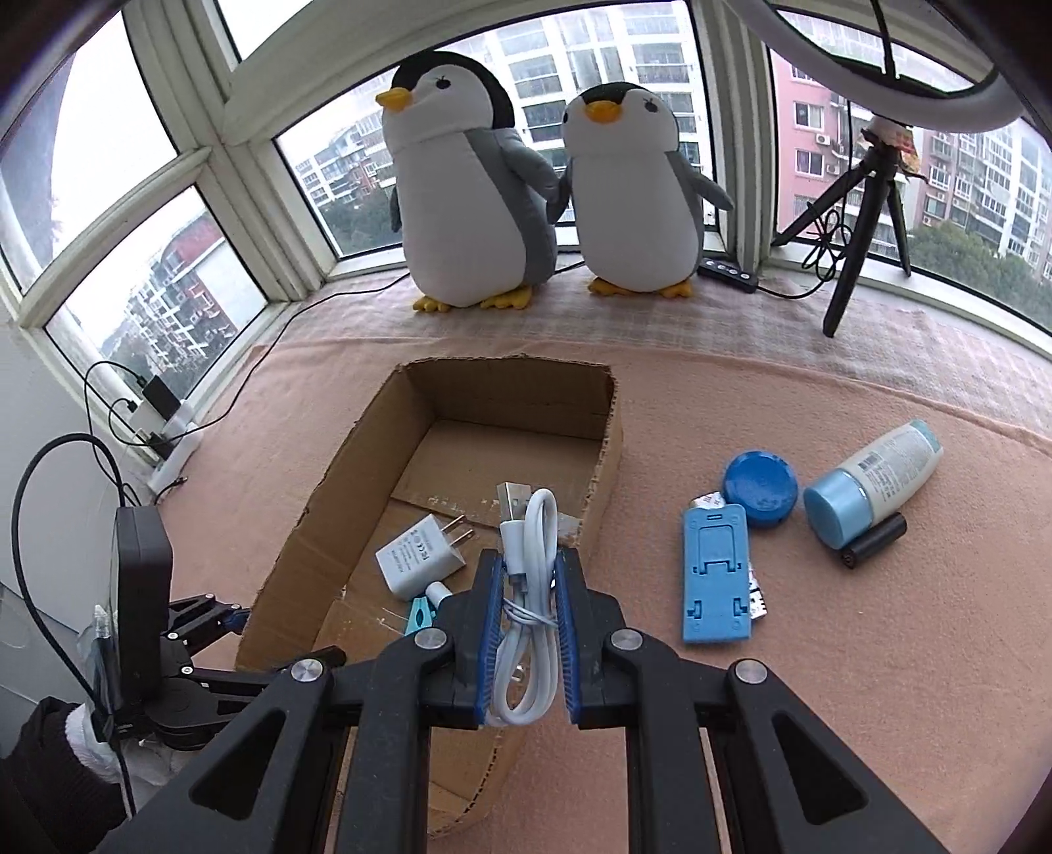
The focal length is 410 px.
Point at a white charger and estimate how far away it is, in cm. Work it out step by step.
Location: (418, 558)
Edges: (409, 527), (444, 577)
Apparent span = √((444 - 409)² + (577 - 527)²) = 61 px
Real span ≈ 3.7 cm
Distance = focal length × real span / apparent span = 410 × 3.7 / 61 = 24.9 cm
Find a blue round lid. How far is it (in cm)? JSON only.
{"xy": [757, 481], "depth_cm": 21.7}
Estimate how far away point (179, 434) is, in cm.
42.6
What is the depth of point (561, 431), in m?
0.28
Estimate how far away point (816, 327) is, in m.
0.29
